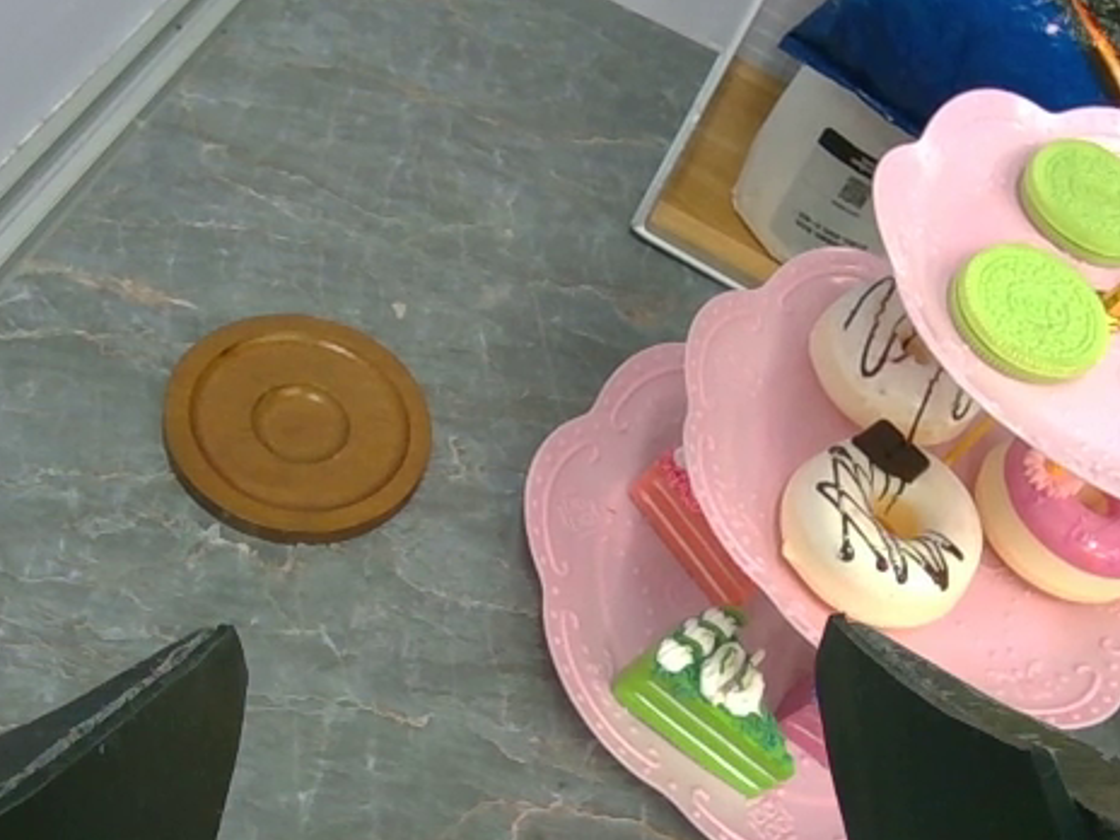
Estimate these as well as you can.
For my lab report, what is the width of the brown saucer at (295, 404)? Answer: Just about 10.7 cm.
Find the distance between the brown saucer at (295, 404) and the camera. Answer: It's about 44.0 cm away.
